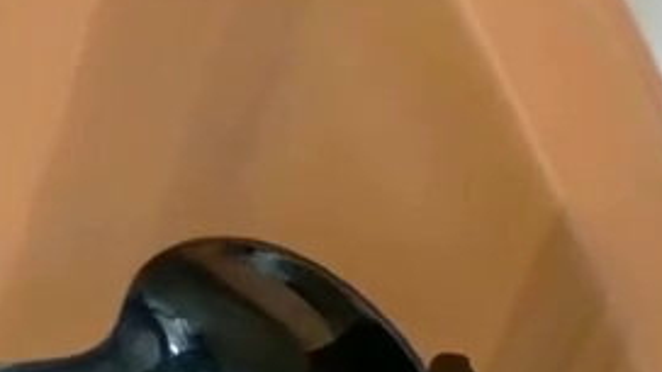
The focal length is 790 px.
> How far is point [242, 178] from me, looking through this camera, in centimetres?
Close to 13.3 cm.
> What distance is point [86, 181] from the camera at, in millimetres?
Around 135 mm.
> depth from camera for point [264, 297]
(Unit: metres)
Somewhere near 0.106 m.
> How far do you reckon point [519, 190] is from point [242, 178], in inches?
Straight line: 1.8 in.
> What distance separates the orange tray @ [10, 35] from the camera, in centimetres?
13.3 cm from the camera.
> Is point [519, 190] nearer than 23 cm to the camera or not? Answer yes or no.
yes
